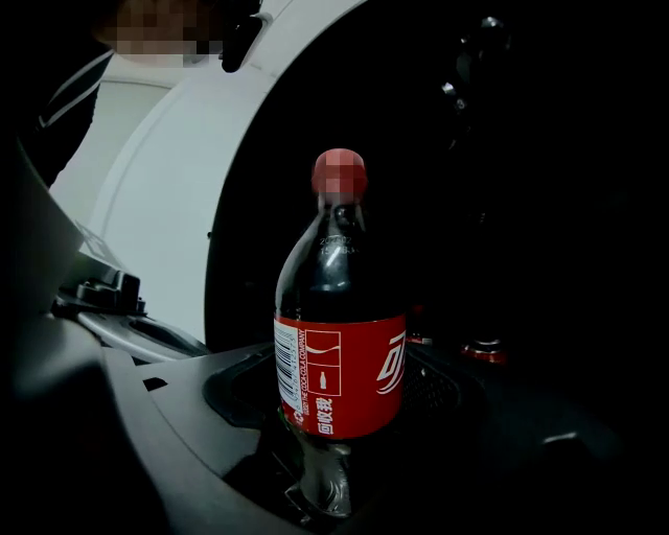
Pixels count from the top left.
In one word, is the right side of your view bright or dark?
Dark
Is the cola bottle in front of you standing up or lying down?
It is standing up.
Please report the distance between the lens and the spot at [354, 217]. Reply in plain English.
7.3 cm or so.
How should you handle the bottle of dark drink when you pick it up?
Grip it firmly around its body and move it smoothly without shaking, since a fizzy drink can build up pressure.
Calculate the distance from the upright bottle near [340, 355] to the spot at [401, 355]. Reply in plain English.
Close to 3.3 cm.
